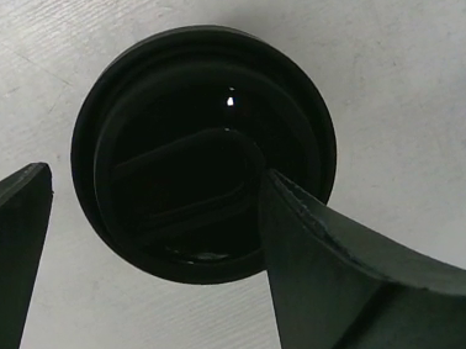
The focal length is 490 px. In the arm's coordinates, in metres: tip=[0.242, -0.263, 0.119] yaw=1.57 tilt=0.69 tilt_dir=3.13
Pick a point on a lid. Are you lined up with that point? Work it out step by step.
Lid: at (202, 154)
Going straight down, the gripper lands at: (152, 178)
Offset right in the image ~ 0.015 m
Offset up in the image ~ 0.008 m
Image right, in the arm's axes = (cos(yaw), sin(yaw)) = (cos(1.57), sin(1.57)) = (0.001, 1.000)
Image up, in the arm's axes = (-sin(yaw), cos(yaw)) = (-1.000, 0.001)
Move = offset right * image right + offset up * image up = 0.015 * (0.001, 1.000) + 0.008 * (-1.000, 0.001) = (-0.008, 0.015) m
New position = tip + move = (0.242, -0.263) + (-0.008, 0.015) = (0.234, -0.248) m
Length of the move = sqrt((-0.008)**2 + 0.015**2) = 0.017 m
Lined up (within 0.02 m)? 0.017 < 0.02, so yes
